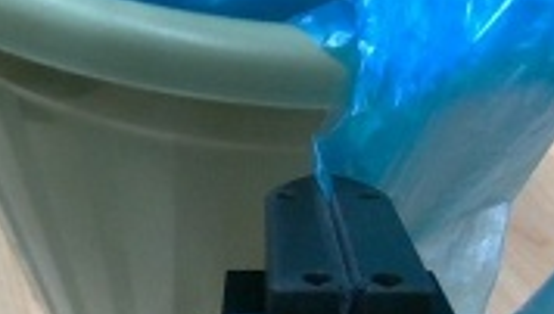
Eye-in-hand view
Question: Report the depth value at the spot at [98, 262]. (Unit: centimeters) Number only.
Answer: 17.7

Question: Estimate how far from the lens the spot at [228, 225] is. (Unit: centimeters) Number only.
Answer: 15.5

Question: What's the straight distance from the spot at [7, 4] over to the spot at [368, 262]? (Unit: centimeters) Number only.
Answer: 5.8

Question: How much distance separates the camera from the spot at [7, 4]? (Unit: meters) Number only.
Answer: 0.090

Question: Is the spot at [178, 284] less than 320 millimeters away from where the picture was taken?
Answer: yes

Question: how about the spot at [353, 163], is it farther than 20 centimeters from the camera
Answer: no

